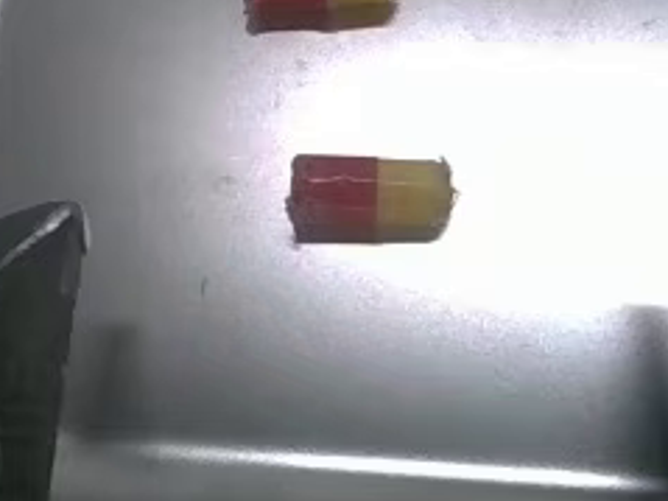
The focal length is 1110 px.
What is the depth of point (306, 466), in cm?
11.8
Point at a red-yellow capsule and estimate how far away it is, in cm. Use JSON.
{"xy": [350, 200], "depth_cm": 12.6}
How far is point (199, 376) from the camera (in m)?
0.123
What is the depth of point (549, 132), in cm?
13.0
